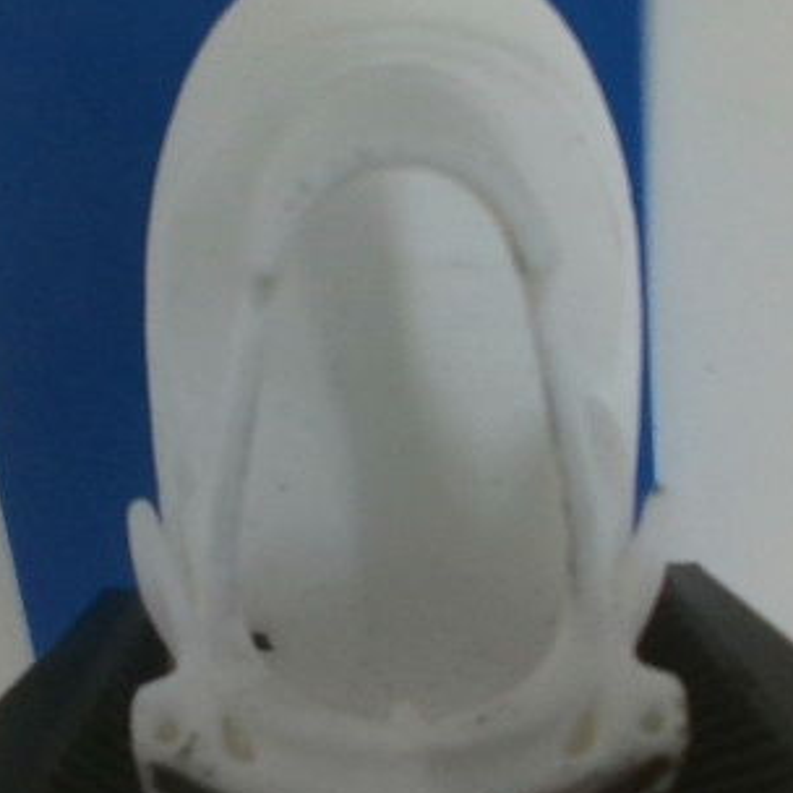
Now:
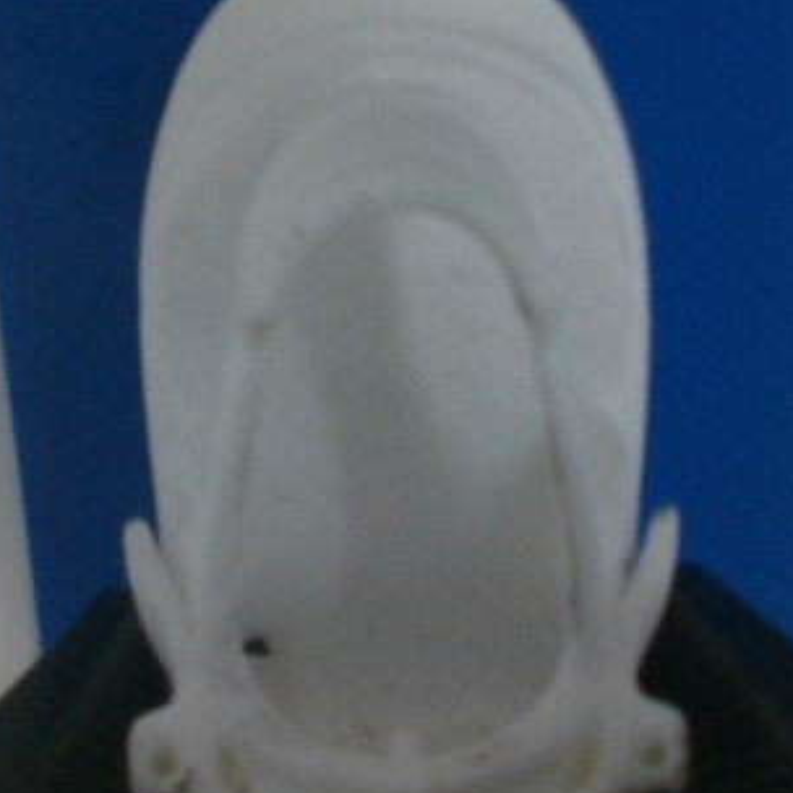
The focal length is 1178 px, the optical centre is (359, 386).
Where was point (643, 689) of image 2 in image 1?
on the gripper
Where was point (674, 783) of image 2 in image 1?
on the gripper
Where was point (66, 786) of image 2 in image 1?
on the gripper
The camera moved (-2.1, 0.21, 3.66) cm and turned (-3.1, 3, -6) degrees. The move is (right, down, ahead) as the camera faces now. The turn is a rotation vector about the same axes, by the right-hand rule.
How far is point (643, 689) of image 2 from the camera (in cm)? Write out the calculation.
In image 1: it moves with the camera, so can't triangulate
Estimated depth ≈ 11.2 cm
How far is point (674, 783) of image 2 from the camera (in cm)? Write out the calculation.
In image 1: it moves with the camera, so can't triangulate
Estimated depth ≈ 10.4 cm
